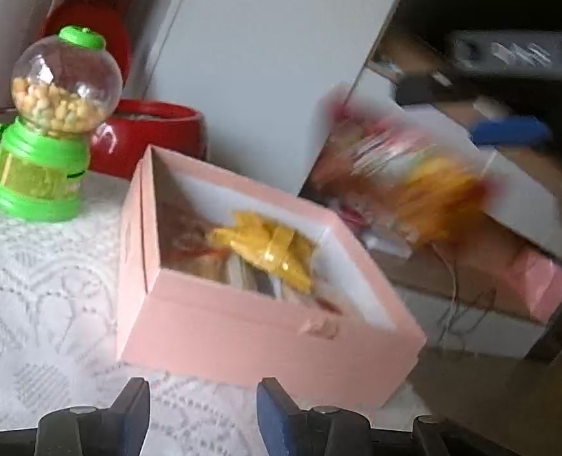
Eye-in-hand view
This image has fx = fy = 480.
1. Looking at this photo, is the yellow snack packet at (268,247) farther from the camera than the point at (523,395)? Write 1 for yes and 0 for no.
0
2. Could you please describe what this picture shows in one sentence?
An open pink box with packets inside sits on a white patterned tablecloth, with other containers behind it, a blurry colorful item at the upper right, and dark gripper parts along the bottom edge.
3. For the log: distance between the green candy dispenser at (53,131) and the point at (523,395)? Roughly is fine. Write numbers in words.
Two hundred seventeen centimetres.
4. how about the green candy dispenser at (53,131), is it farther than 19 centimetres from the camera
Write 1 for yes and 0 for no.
1
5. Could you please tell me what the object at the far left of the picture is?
A green and clear candy dispenser
